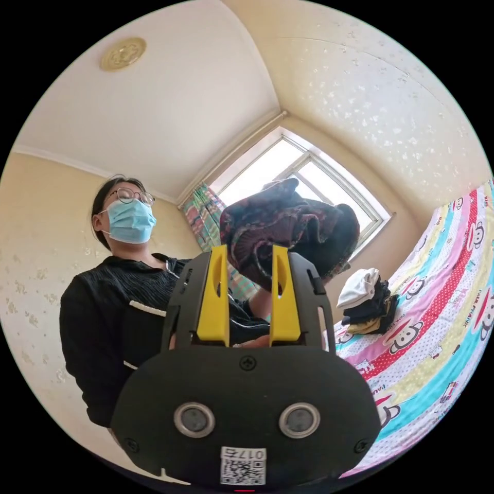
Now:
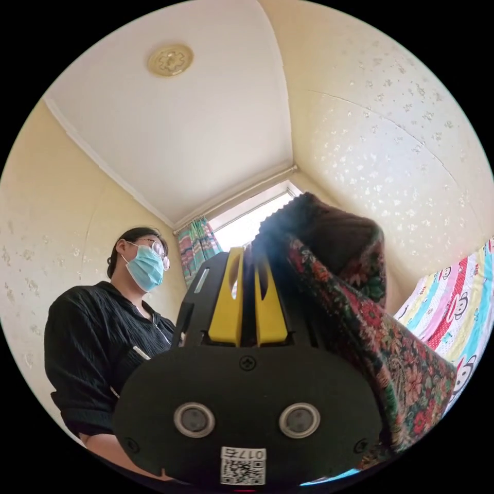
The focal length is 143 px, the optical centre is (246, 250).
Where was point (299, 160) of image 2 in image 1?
[287, 104]
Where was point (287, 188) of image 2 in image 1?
[281, 135]
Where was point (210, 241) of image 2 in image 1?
[216, 204]
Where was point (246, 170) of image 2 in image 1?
[233, 126]
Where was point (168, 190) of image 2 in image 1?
[160, 168]
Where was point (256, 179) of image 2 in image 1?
[246, 133]
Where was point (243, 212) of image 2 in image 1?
[242, 168]
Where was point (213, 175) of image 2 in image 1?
[201, 140]
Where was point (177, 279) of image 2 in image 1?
[193, 249]
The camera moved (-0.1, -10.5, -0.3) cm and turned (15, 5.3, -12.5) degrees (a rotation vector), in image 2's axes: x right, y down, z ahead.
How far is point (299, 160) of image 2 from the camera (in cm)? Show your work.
Same point in image 1: (287, 104)
Lens distortion: too large to triangulate
Depth by eye ≈ 206.1 cm
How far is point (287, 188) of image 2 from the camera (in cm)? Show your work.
Same point in image 1: (281, 135)
Lens distortion: too large to triangulate
Depth by eye ≈ 248.5 cm
